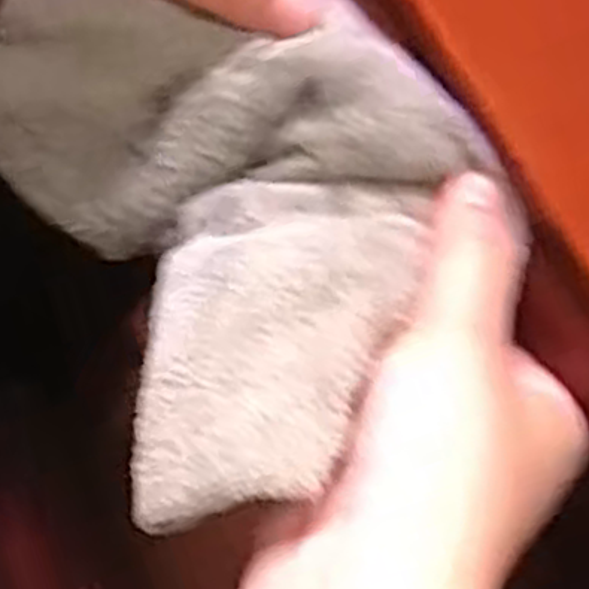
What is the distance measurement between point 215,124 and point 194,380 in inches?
2.70

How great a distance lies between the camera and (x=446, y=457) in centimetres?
24.1

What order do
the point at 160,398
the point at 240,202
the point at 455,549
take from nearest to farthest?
the point at 455,549, the point at 160,398, the point at 240,202

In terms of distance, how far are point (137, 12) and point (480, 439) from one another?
0.130 m

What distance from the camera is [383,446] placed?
244mm

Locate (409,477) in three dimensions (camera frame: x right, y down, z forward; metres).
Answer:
(0.024, 0.039, 0.238)

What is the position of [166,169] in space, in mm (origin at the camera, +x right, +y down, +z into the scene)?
(-33, -32, 286)

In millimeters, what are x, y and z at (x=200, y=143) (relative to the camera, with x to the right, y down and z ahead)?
(-24, -38, 284)

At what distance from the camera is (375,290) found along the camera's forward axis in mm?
262

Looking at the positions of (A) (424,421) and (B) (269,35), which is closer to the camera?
(A) (424,421)

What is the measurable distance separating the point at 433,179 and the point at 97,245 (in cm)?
9.1

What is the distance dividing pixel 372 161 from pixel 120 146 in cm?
6.6

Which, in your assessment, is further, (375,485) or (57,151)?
(57,151)

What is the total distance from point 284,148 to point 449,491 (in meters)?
0.098

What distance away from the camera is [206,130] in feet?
0.928

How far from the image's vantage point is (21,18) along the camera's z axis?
0.270 metres

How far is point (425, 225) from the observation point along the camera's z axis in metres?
0.285

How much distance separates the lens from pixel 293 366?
0.247 meters

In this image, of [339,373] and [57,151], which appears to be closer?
[339,373]

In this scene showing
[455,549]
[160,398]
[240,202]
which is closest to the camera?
[455,549]

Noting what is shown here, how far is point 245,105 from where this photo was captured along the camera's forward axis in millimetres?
281

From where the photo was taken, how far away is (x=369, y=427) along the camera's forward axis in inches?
9.72

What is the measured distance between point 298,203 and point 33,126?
0.072 meters
